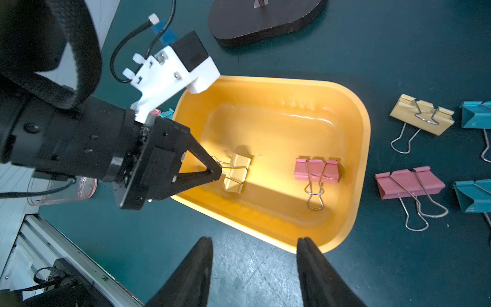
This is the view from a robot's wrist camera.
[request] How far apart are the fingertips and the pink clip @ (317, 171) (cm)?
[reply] The fingertips are 15.4 centimetres from the pink clip @ (317, 171).
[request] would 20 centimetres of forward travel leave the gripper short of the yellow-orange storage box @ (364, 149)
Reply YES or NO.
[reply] NO
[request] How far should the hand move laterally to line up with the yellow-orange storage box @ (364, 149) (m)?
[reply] For the yellow-orange storage box @ (364, 149): 0.107 metres right.
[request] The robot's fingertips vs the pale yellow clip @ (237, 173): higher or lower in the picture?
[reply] The robot's fingertips are lower in the picture.
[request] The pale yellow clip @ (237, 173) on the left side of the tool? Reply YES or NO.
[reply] YES
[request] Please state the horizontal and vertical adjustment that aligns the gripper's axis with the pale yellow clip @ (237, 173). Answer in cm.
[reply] The in-plane displacement from the gripper axis to the pale yellow clip @ (237, 173) amounts to 1.9 centimetres left and 5.9 centimetres down.
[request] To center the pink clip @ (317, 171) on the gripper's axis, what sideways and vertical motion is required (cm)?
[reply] The in-plane displacement from the gripper axis to the pink clip @ (317, 171) amounts to 8.6 centimetres right and 3.2 centimetres down.
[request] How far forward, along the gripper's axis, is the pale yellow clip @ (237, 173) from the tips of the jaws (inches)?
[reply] It's 6.3 inches.
